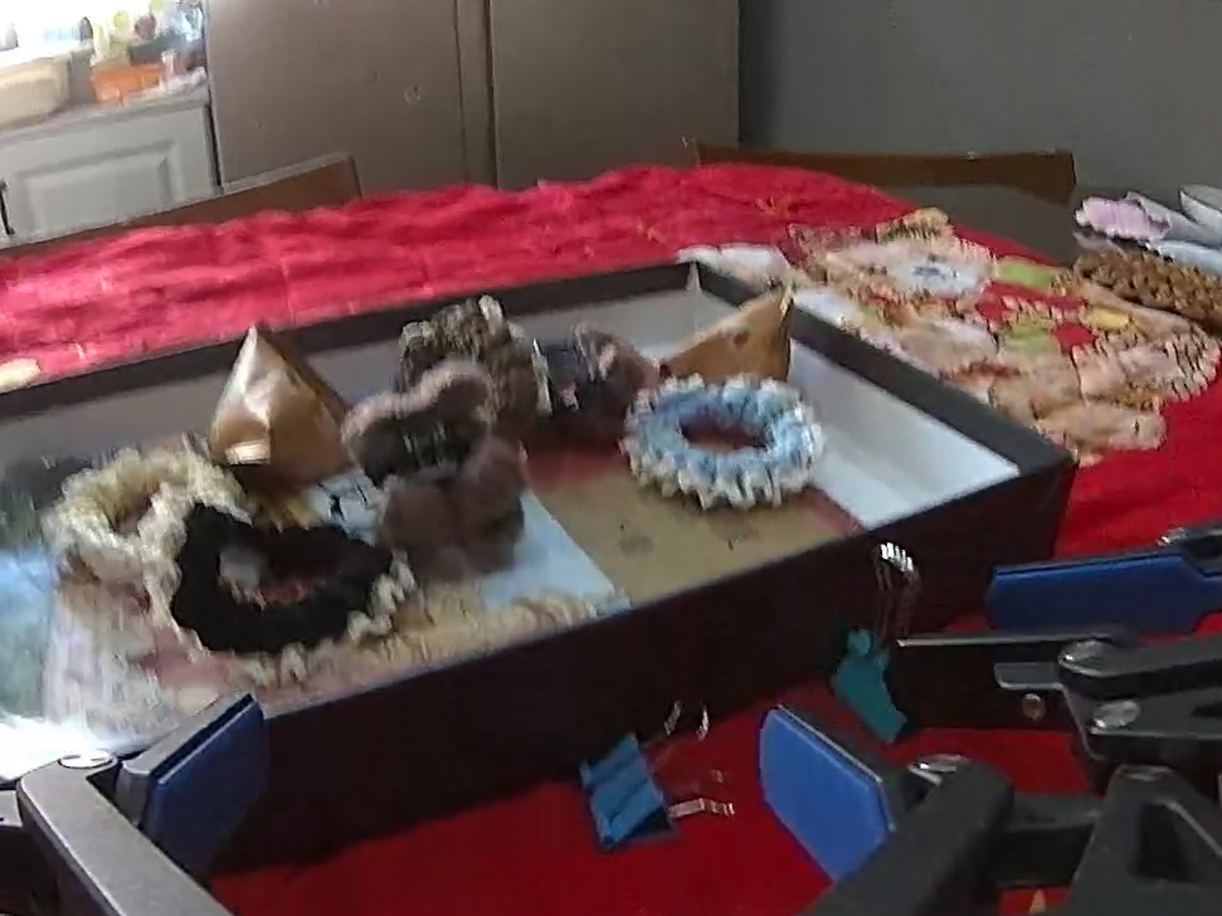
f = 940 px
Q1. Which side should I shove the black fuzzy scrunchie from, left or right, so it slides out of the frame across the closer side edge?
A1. right

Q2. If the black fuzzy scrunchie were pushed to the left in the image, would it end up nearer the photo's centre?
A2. no

